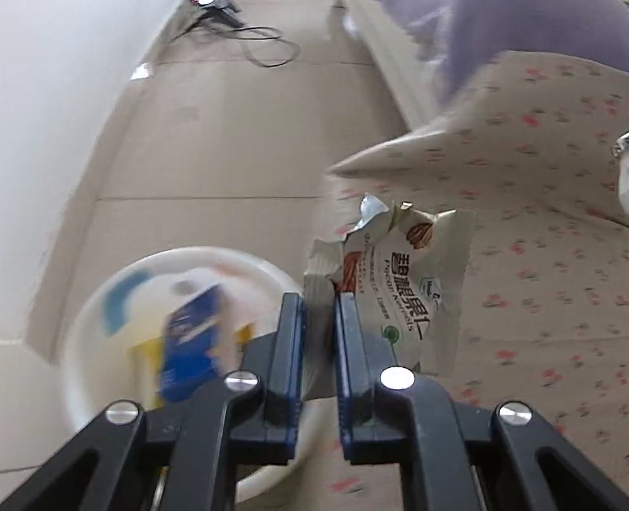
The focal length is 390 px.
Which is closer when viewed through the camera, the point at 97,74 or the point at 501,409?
the point at 501,409

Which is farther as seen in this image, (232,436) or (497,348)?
(497,348)

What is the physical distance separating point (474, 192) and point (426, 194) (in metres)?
0.052

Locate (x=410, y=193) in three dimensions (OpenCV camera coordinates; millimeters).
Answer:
(83, -53, 323)

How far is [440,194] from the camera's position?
0.330 meters

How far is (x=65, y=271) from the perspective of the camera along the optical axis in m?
0.569

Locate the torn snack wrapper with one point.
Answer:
[400, 282]

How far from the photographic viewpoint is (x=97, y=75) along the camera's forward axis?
0.639m

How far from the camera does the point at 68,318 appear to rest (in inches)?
21.46

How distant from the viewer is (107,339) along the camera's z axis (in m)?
0.271

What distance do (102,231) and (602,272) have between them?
0.769m

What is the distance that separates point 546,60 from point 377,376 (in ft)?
1.018

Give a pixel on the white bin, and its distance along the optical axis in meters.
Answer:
(114, 317), 0.275 meters

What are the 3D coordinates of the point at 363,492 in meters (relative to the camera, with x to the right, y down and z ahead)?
(0.027, 0.136, 0.189)

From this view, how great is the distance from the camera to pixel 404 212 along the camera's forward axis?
0.521ft

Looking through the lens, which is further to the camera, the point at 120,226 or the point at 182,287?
the point at 120,226

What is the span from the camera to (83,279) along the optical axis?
23.31 inches

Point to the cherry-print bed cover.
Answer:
(554, 317)

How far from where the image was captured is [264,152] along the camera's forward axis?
32.30 inches

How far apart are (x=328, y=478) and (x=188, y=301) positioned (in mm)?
190
